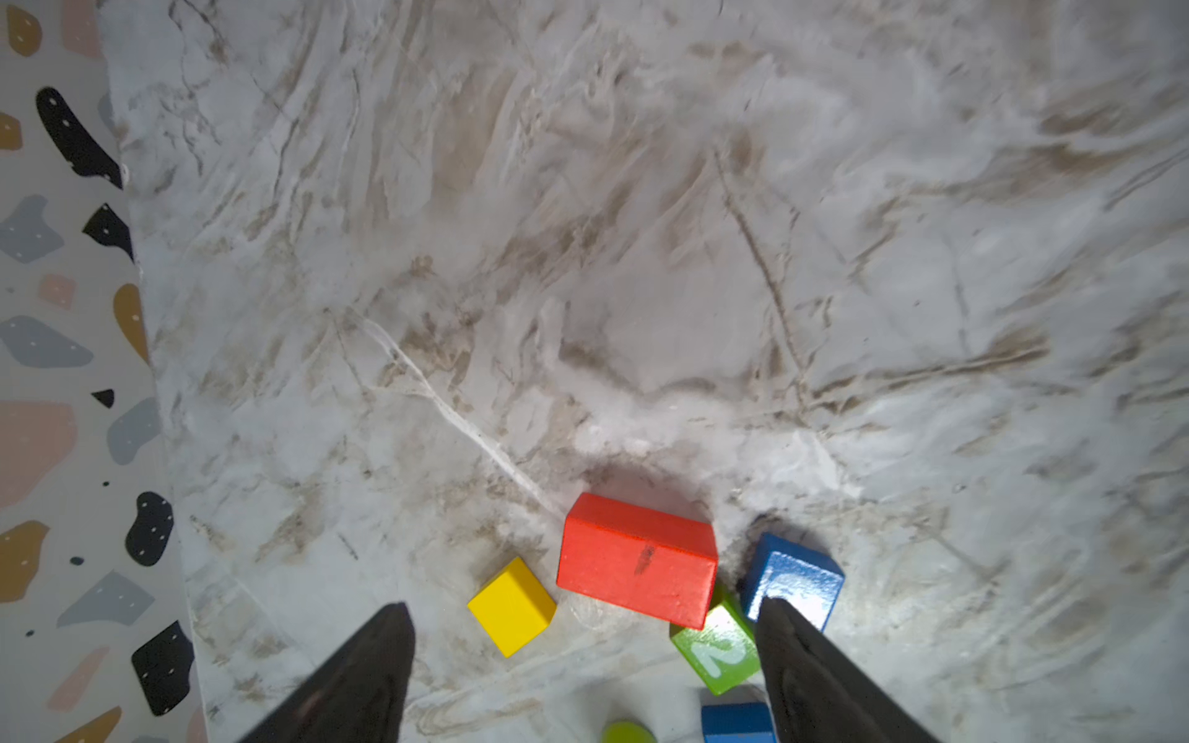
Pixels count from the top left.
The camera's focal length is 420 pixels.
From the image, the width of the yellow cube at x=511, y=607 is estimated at 3 cm.
